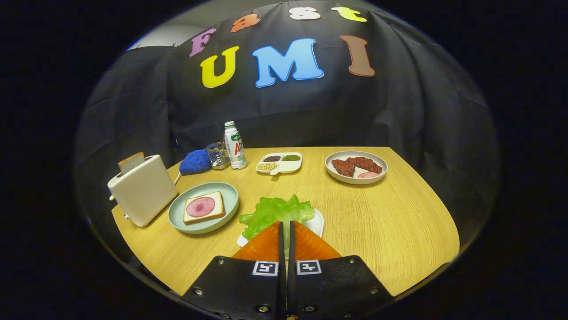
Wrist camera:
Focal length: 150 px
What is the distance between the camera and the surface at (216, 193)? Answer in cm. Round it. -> 35 cm from the camera.
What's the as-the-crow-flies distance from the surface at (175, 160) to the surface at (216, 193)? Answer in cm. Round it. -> 95 cm
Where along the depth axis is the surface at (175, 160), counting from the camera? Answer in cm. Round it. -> It's about 93 cm away.
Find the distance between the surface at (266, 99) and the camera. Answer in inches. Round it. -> The camera is 24 in from the surface at (266, 99).
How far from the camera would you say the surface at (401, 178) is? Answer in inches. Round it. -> About 13 in.
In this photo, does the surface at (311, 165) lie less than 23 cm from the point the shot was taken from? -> No
